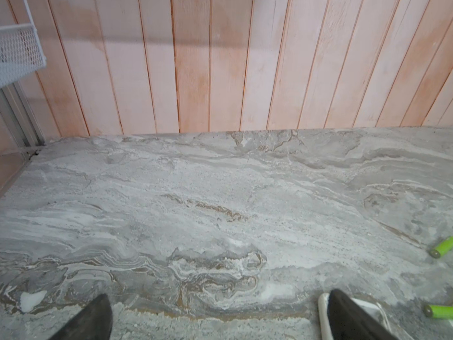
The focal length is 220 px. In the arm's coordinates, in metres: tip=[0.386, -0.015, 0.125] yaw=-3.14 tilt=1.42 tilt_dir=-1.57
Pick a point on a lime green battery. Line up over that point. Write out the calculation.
Lime green battery: at (438, 251)
Where the gripper would land: below the picture
Error right in the picture ≈ 0.257 m
Error up in the picture ≈ 0.108 m
Picture right, in the arm's axes = (cos(yaw), sin(yaw)) = (cos(-3.14), sin(-3.14)) = (-1.000, -0.002)
Picture up, in the arm's axes = (-sin(yaw), cos(yaw)) = (0.002, -1.000)
Move = error right × picture right + error up × picture up = 0.257 × (-1.000, -0.002) + 0.108 × (0.002, -1.000) = (-0.257, -0.109) m
Target = tip + move = (0.386, -0.015) + (-0.257, -0.109) = (0.129, -0.124) m
Length of the move = √((-0.257)² + (-0.109)²) = 0.279 m
Already lined up (within 0.02 m)? 0.279 ≥ 0.02, so no
